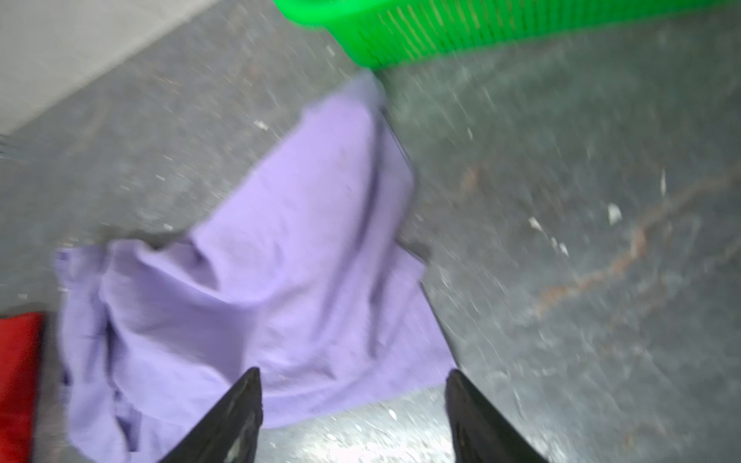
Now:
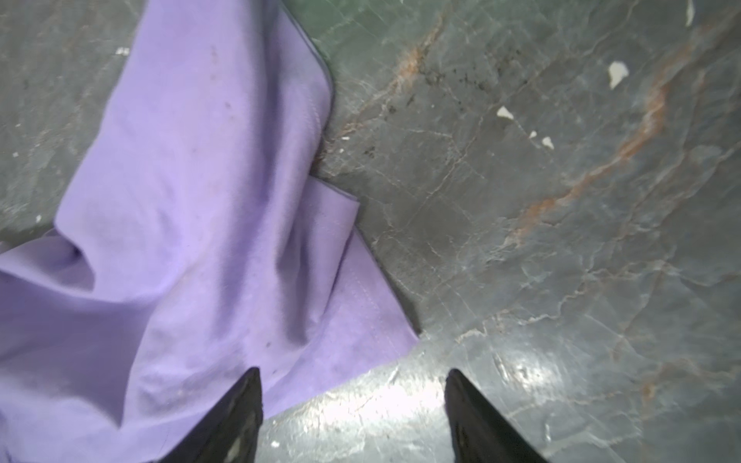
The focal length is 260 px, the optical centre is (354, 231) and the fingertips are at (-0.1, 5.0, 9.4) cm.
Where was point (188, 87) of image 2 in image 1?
[322, 171]
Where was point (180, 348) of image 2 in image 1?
[286, 345]
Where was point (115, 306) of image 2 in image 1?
[223, 304]
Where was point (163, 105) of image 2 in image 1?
[298, 177]
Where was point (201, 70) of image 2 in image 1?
[331, 161]
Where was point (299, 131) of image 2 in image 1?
[391, 210]
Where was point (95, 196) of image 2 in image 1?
[231, 224]
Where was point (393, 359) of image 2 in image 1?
[438, 383]
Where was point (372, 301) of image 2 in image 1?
[425, 336]
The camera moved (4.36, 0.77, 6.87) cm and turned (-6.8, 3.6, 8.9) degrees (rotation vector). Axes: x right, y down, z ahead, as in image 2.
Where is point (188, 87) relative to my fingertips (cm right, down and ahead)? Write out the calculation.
In image 1: (322, 171)
Lens distortion: small
Without the rotation = (322, 171) rotated by (6.8, -3.6, -8.9) degrees = (292, 144)
Shift in x = 292 - 188 = 104 px
Pixels from centre = 292 - 354 = -62 px
Depth = (focal length · move right - pixels from centre · move ahead) / shift = (260 · 4.36 - (-62) · 6.87) / 104 = (1133.6 - (-425.94)) / 104 = 1559.54 / 104 = 15.0 cm
Right of the camera ≈ -9.6 cm
Down from the camera ≈ -7.8 cm
From the fingertips = (right, down, depth) - fingertips = (-9.6, -7.8, 15.0) - (-0.1, 5.0, 9.4) = (-9.5, -12.8, 5.6) cm
Between the fingers? no
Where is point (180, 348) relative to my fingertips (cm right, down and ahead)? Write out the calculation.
In image 1: (286, 345)
Lens distortion: small
Without the rotation = (286, 345) rotated by (6.8, -3.6, -8.9) degrees = (288, 321)
Shift in x = 288 - 180 = 108 px
Pixels from centre = 288 - 354 = -66 px
Depth = (focal length · move right - pixels from centre · move ahead) / shift = (260 · 4.36 - (-66) · 6.87) / 108 = (1133.6 - (-453.42)) / 108 = 1587.02 / 108 = 14.7 cm
Right of the camera ≈ -9.9 cm
Down from the camera ≈ 6.2 cm
From the fingertips = (right, down, depth) - fingertips = (-9.9, 6.2, 14.7) - (-0.1, 5.0, 9.4) = (-9.8, 1.2, 5.3) cm
Between the fingers? no
